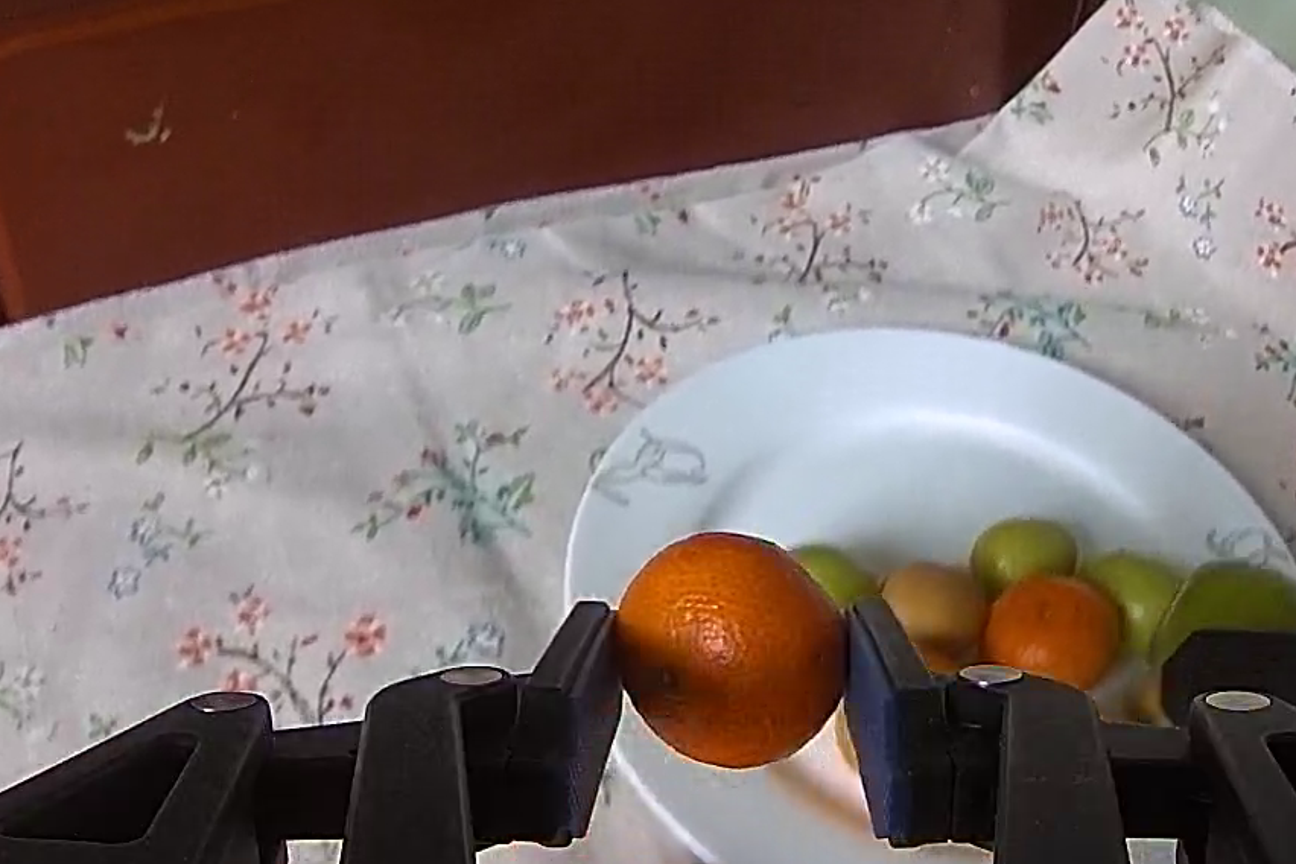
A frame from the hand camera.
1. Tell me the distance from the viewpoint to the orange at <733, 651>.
Depth: 5 in.
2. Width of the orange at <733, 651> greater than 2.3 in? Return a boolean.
False
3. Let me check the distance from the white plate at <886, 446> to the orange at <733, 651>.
Estimated: 8 in.
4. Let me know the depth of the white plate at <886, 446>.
13 in, roughly.
